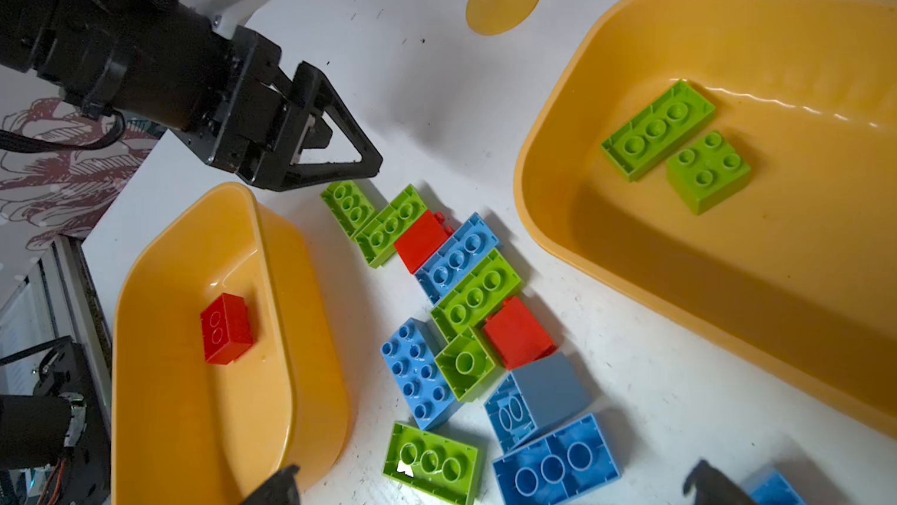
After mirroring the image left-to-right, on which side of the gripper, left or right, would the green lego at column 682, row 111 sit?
left
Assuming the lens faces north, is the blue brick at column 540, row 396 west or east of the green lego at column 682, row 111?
west
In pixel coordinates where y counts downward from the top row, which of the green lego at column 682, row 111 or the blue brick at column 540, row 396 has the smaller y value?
the green lego
